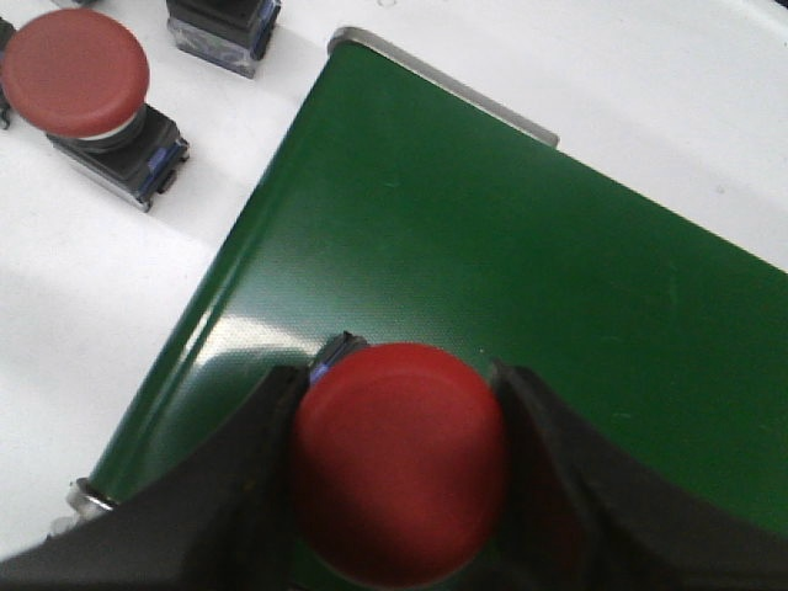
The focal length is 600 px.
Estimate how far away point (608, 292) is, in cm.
19.3
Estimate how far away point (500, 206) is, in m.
0.191
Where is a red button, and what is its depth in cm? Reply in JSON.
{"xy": [400, 461], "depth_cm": 10.3}
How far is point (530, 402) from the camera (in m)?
0.105
